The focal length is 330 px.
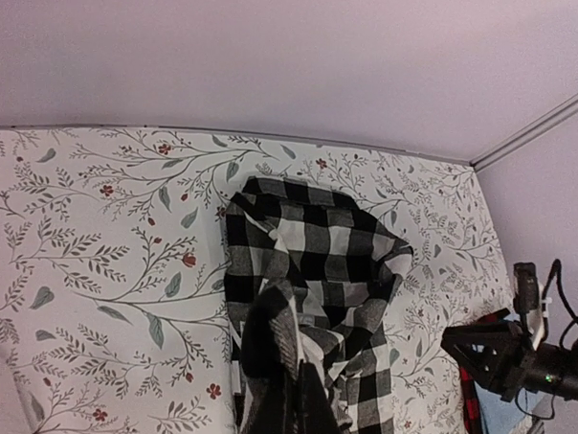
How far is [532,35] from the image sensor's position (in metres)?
0.33

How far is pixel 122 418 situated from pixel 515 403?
0.64m

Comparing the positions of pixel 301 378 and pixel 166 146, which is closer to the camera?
pixel 301 378

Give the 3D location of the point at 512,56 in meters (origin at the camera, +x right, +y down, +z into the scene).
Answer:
(0.345, -0.247, 0.379)

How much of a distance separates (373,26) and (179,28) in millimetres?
210

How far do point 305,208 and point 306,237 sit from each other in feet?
0.14

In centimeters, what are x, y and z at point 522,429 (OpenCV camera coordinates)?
(55.4, 51.1, 52.3)

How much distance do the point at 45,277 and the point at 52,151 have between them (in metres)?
0.15

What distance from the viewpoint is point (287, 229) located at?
0.41 metres

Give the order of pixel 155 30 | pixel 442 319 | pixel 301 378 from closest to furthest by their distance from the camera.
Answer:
pixel 301 378 → pixel 155 30 → pixel 442 319

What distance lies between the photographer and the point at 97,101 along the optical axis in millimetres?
332

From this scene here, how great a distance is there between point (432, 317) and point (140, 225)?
1.531ft

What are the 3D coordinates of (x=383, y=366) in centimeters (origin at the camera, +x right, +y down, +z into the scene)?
(12.6, 20.2, 39.7)

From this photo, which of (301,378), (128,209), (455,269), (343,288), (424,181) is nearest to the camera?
(301,378)

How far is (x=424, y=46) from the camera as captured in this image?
1.161 feet

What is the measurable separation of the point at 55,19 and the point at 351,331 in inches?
17.80

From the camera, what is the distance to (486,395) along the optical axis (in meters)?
0.44

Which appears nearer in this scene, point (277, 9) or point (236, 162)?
point (277, 9)

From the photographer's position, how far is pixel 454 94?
46.8 centimetres

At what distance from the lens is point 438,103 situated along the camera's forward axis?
0.49 meters

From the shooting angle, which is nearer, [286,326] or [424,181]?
[286,326]

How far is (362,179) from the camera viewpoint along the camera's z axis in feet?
1.74

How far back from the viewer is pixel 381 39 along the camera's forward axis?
0.34m
